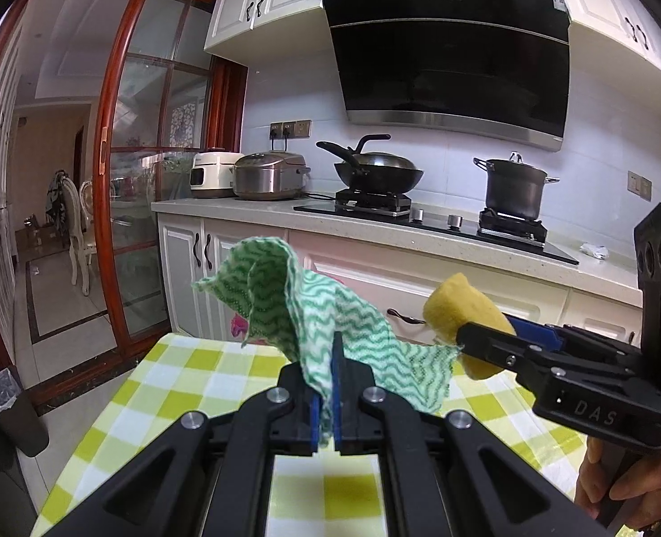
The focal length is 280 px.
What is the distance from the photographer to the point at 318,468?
248 mm

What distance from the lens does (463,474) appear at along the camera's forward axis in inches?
1.88

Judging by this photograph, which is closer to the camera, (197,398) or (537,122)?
(197,398)

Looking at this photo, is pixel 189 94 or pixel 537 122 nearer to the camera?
pixel 537 122

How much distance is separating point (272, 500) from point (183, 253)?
1024 mm

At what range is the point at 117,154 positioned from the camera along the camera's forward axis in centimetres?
92.5

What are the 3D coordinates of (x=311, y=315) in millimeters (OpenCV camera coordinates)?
(-7, 16, 95)

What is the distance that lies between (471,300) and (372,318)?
67 mm

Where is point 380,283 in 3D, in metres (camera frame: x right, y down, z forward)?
(0.120, 0.035, 0.664)

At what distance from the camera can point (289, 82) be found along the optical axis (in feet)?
4.015

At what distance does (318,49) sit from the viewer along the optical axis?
1073 millimetres

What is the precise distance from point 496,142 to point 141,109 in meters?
1.623

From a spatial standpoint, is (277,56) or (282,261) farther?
(277,56)

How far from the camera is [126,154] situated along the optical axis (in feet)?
3.190

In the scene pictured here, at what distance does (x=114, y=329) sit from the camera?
3.477ft

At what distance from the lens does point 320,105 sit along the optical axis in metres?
1.189

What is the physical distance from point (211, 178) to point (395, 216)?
0.842m
